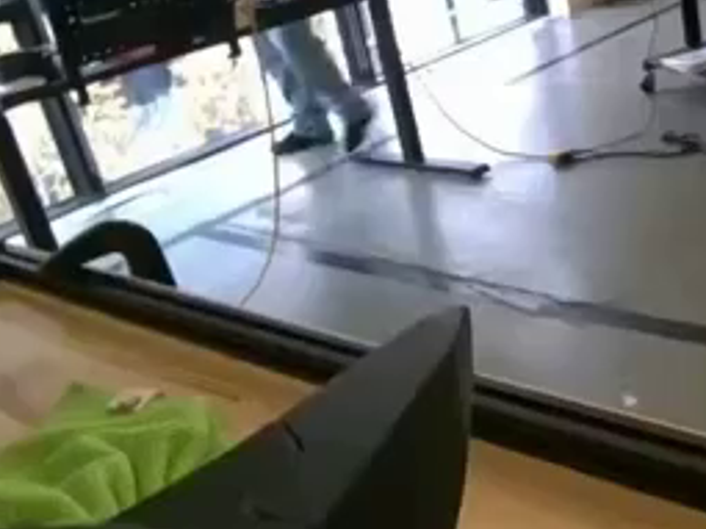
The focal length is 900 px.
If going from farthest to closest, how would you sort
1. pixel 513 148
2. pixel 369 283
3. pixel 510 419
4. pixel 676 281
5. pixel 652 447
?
pixel 513 148, pixel 369 283, pixel 676 281, pixel 510 419, pixel 652 447

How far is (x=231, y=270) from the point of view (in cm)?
302.7

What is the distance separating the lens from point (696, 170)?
9.501ft

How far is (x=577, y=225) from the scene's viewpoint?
8.932ft

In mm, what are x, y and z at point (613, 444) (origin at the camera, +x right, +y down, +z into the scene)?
(104, 73, 356)

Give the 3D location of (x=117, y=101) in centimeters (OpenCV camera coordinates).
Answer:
(-92.3, -67.1, 391.4)

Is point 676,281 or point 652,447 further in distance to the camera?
point 676,281

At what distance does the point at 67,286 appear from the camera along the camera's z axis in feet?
2.324

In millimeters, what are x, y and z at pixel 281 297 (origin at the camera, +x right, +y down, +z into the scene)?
(-192, 92, 2757)

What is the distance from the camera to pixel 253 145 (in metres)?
4.248

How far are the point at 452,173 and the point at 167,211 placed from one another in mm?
1109

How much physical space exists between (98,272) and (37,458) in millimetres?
255

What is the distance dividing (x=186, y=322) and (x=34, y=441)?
0.428 ft

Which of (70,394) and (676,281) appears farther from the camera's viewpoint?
(676,281)

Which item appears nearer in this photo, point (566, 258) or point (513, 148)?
point (566, 258)

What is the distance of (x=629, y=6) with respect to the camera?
5379mm

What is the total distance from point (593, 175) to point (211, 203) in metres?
1.495

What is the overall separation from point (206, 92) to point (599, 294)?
2370 millimetres

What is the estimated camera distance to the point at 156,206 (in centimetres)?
380.8

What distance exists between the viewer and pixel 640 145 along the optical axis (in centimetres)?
322.8

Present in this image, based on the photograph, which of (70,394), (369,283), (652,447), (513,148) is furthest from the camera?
(513,148)

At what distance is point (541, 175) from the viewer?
3206 millimetres

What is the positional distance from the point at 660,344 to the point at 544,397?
5.621 feet
